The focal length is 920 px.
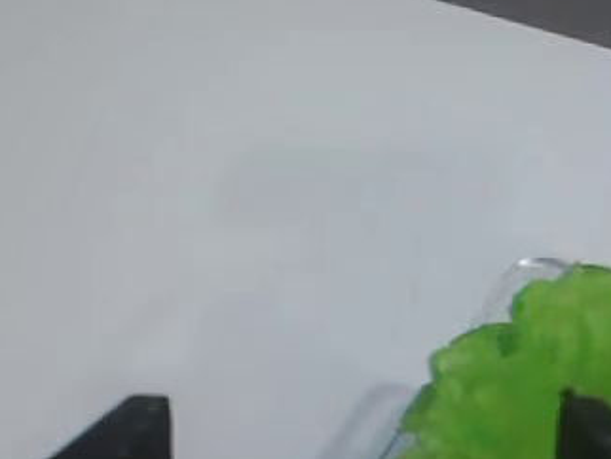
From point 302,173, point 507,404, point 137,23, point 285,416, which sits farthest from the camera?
point 137,23

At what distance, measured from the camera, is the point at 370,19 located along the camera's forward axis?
38.0cm

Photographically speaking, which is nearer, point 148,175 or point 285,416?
point 285,416

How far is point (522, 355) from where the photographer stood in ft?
0.49

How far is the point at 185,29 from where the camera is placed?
383 mm

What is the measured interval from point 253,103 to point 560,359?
216 mm

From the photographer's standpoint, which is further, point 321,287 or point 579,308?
point 321,287

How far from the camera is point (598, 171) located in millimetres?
314

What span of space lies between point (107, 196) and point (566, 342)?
0.661 ft

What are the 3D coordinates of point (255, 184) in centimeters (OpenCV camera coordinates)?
(-1.7, -1.5, 32.0)

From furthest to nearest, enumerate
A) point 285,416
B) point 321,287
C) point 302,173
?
point 302,173 → point 321,287 → point 285,416

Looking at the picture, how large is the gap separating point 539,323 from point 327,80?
217mm

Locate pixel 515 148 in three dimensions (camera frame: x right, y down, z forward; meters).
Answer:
(0.074, -0.028, 0.324)

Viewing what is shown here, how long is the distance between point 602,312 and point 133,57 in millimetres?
256

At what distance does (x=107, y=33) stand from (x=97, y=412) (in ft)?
0.59

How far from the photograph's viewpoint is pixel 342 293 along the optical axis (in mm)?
285

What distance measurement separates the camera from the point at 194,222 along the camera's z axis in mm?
310

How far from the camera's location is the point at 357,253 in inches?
11.66

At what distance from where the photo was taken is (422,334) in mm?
273

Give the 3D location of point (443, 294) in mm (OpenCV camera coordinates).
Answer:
(42, 20, 282)

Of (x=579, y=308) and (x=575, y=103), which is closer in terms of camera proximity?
(x=579, y=308)

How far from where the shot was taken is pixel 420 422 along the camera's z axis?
13.7cm

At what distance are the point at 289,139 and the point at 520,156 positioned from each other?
0.270 ft
